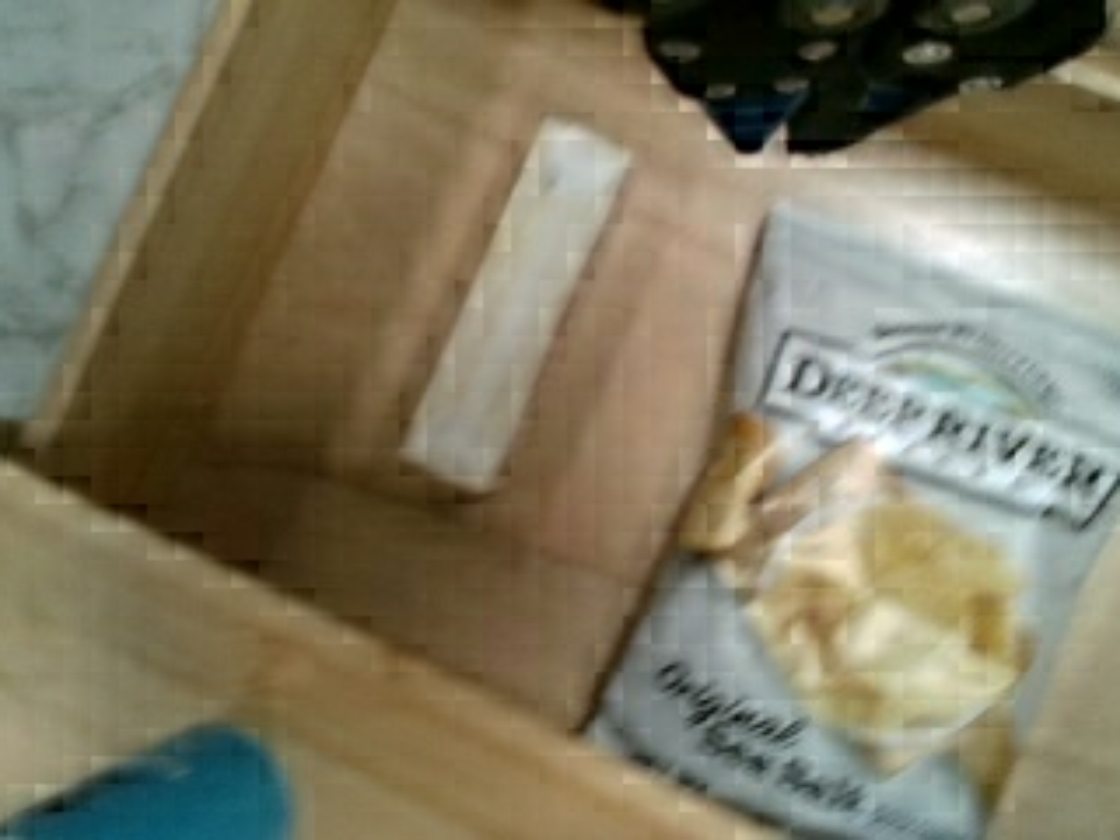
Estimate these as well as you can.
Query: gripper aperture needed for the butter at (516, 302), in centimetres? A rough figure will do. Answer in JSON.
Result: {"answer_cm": 3}
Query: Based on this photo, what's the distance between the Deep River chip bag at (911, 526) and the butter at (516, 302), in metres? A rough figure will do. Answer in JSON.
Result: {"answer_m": 0.13}
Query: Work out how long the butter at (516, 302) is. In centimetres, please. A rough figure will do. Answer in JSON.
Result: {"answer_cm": 12}
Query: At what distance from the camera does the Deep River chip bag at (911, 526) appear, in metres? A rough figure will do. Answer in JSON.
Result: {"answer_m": 0.31}
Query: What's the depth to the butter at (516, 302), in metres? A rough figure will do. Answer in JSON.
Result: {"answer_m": 0.33}
